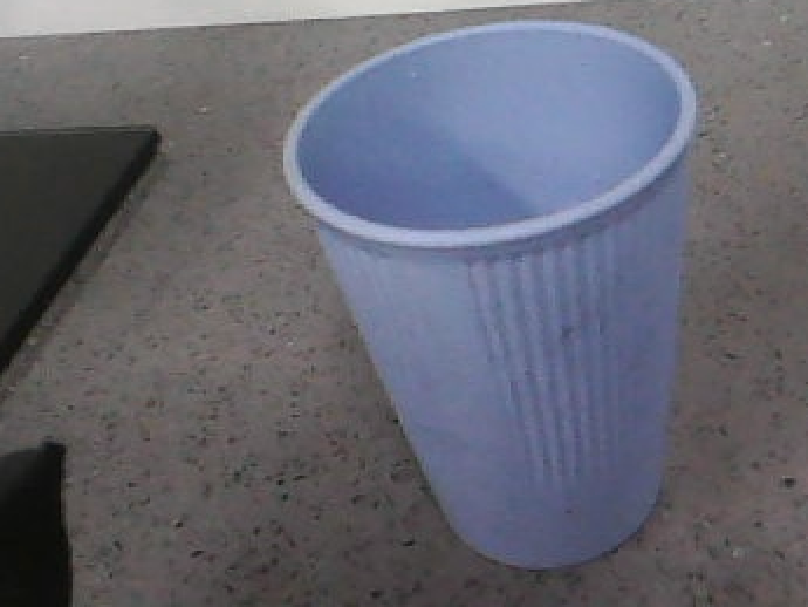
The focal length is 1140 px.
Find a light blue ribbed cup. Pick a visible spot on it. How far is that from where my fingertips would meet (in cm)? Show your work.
Where the fingertips would meet: pixel (521, 519), depth ~ 11.7 cm
Light blue ribbed cup: pixel (492, 172), depth ~ 27.1 cm
Ahead = object depth - fingertip depth = 27.1 - 11.7 = 15.4 cm
Right of the fingertips ~ -0.6 cm
Down from the fingertips ~ -4.0 cm
Straight-line distance = sqrt(ahead**2 + right**2 + down**2) = sqrt(15.4**2 + (-0.6)**2 + (-4.0)**2) = 15.9 cm
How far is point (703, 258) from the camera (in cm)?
35.1
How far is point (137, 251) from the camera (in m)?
0.398
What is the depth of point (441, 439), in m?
0.239
